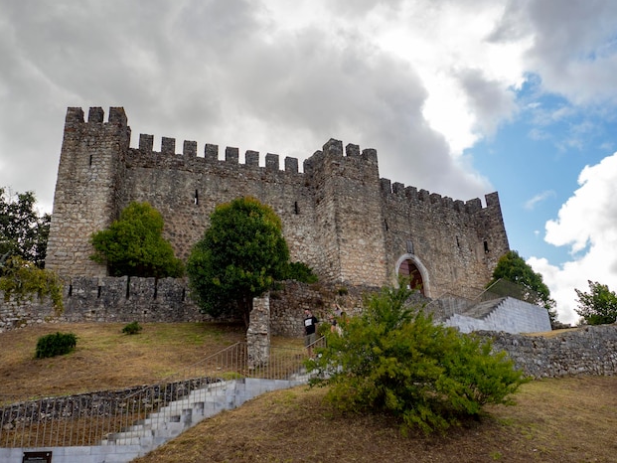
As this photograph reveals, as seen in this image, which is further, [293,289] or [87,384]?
[293,289]

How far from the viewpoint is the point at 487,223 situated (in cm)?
3661

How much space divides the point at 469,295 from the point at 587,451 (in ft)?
54.6

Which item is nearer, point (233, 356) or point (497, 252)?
point (233, 356)

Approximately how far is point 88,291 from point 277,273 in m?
7.05

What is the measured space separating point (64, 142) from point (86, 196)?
2.97m

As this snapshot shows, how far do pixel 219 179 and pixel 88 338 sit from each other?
12839mm

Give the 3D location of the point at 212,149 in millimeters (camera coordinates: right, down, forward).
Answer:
(-5144, -4375, 28464)

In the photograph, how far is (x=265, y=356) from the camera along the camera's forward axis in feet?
49.1

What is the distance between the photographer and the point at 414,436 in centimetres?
923

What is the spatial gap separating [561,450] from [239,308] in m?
12.0

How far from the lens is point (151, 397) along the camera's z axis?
11778mm

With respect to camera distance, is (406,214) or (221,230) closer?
(221,230)

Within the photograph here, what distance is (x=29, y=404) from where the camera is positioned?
435 inches

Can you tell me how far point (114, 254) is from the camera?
72.8 feet

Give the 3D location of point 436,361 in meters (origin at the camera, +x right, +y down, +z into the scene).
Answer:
(2.29, 2.31, 9.52)

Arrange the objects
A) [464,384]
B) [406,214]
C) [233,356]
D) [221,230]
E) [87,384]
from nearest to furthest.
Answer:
1. [464,384]
2. [87,384]
3. [233,356]
4. [221,230]
5. [406,214]

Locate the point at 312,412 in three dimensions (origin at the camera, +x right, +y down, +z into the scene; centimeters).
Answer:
(8, 351, 1031)

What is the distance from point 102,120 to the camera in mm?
25225

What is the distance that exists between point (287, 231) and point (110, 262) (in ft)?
30.7

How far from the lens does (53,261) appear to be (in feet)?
72.0

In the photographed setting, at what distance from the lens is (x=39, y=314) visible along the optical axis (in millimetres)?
18757

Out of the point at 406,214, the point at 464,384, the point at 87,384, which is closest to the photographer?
the point at 464,384
